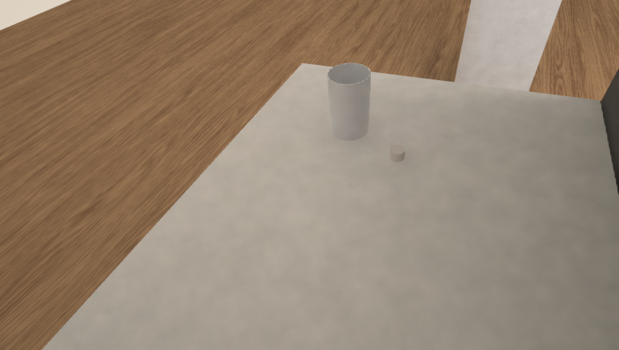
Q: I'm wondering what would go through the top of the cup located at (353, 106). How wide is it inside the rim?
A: 3.4 inches
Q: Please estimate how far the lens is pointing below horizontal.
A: 43 deg
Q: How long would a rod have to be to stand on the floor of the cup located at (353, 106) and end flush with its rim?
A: 5.3 inches
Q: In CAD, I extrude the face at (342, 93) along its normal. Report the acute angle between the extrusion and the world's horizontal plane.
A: 1 deg
